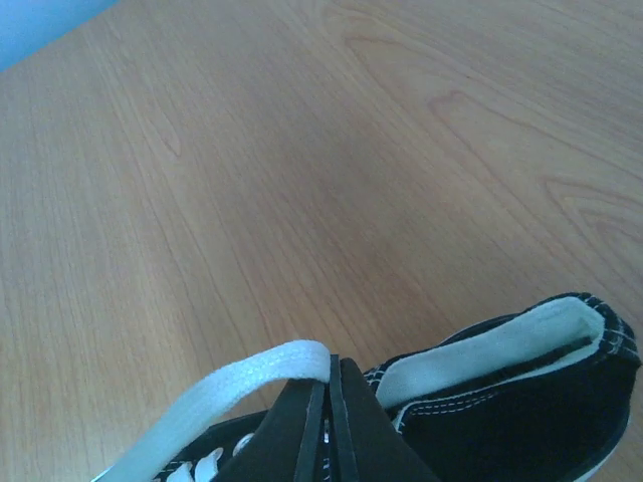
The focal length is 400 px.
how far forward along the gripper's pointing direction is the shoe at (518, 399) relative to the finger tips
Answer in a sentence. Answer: Along the tool axis, the shoe at (518, 399) sits beyond the tool tip by 3.0cm.
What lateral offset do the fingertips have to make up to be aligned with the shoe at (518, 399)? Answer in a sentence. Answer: The side offset from the fingertips to the shoe at (518, 399) works out to 6.8cm right.
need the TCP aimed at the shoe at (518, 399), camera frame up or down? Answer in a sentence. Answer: For pointing at the shoe at (518, 399), the required shift in the wrist image is down.
